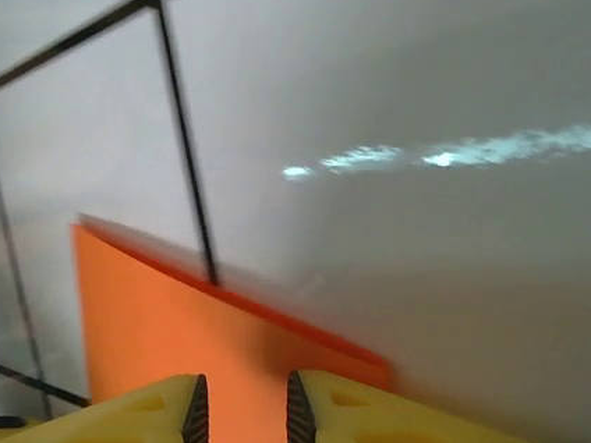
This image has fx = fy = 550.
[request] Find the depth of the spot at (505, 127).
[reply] 7.0 cm.
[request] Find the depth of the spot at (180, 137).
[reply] 10.8 cm.
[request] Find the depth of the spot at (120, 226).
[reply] 12.9 cm.
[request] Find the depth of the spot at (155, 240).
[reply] 12.1 cm.
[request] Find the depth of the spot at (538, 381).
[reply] 7.6 cm.
